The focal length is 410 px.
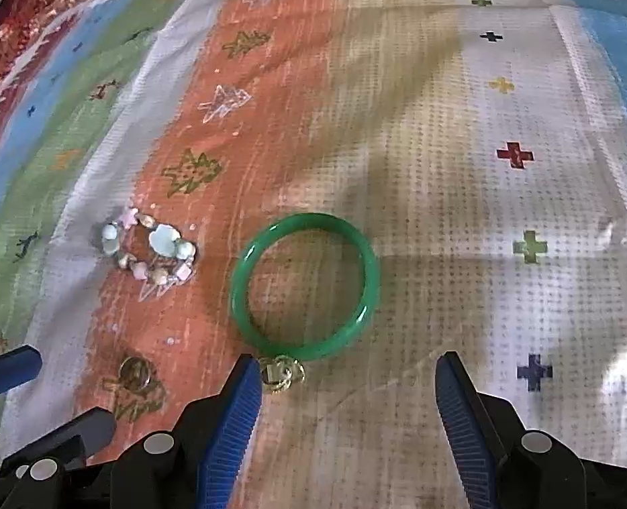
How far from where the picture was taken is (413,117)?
0.723ft

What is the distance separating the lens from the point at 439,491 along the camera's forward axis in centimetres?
13.6

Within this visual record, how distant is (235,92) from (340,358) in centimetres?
19.9

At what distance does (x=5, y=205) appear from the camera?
0.961ft

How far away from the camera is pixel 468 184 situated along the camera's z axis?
19.1 cm

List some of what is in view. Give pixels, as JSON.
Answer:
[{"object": "green bangle", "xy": [305, 287]}]

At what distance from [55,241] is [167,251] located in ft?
0.348

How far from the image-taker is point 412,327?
0.555 feet

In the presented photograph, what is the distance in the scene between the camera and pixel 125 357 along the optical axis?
0.199 m

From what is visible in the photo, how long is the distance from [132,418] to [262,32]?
0.959 feet

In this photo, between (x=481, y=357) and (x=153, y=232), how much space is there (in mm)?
186

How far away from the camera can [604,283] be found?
0.151 metres

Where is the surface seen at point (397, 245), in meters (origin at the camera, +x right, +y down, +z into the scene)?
(0.038, -0.004, 0.187)

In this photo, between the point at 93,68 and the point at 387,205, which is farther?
the point at 93,68

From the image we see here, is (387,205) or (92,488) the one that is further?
(387,205)

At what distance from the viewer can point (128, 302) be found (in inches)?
8.41

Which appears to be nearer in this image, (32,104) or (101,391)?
(101,391)

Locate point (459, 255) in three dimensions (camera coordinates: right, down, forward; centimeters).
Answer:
(6.5, 0.0, 17.7)
